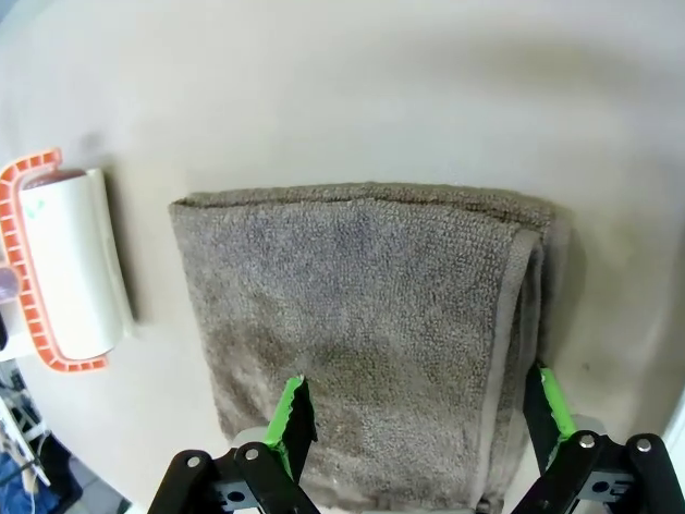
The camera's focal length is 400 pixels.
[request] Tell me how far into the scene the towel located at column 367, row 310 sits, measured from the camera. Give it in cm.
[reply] Approximately 14.5 cm.
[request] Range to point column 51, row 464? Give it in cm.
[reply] Approximately 163.4 cm.
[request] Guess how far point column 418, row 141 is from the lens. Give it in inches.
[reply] Approximately 5.1 in.
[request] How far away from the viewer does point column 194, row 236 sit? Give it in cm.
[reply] Approximately 16.7 cm.
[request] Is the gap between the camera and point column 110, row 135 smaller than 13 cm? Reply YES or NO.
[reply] NO.
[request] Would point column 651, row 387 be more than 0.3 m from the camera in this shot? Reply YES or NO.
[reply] NO.
